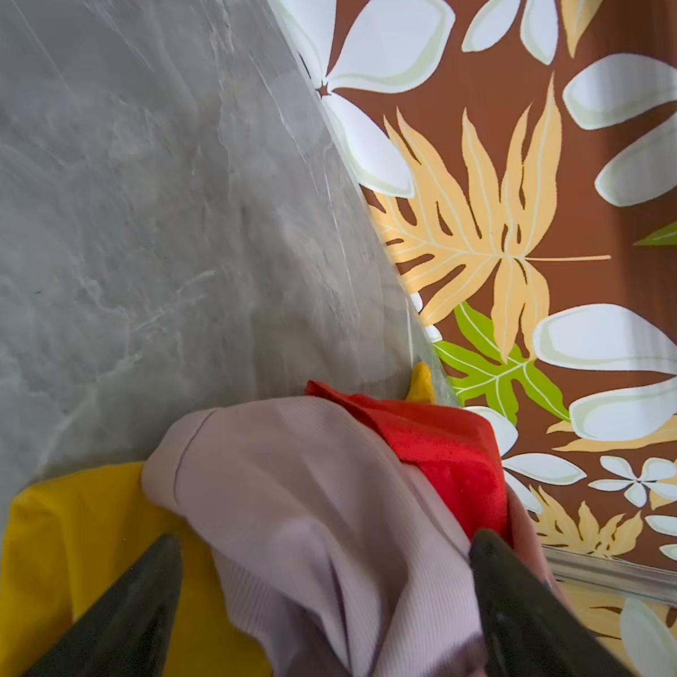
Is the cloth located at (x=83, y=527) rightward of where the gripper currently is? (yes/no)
no
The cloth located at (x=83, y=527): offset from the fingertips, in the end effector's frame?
left: 7.9 cm, down: 2.3 cm, forward: 2.6 cm
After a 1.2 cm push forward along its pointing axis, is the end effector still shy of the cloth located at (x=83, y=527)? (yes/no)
yes
